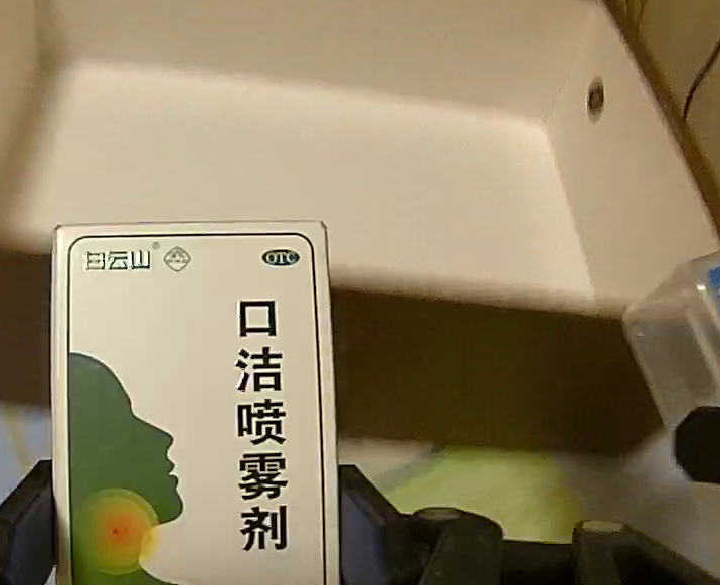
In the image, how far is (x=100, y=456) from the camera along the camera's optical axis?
0.130 m

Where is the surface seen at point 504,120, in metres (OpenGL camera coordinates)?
(0.098, 0.113, -0.487)

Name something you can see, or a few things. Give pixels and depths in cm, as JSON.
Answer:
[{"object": "empty open box", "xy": [270, 102], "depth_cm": 44.5}, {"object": "spray box", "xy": [196, 443], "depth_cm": 13.5}]

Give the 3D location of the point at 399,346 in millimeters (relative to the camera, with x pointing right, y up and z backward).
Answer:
(14, -18, -257)

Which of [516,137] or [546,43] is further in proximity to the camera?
[516,137]

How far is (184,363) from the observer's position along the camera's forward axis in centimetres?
13.7

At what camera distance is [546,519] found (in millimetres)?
329

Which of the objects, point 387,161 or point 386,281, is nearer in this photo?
point 386,281

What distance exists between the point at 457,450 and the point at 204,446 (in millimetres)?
219

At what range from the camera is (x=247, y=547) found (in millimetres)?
133

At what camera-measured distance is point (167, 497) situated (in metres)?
0.131

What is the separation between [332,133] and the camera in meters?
0.441

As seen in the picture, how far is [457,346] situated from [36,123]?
10.93 inches

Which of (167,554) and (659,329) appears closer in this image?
(167,554)

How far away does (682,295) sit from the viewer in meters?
0.183

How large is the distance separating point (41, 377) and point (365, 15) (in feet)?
0.906

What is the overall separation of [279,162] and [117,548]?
0.313 m

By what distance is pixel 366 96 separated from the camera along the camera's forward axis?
46.7 centimetres
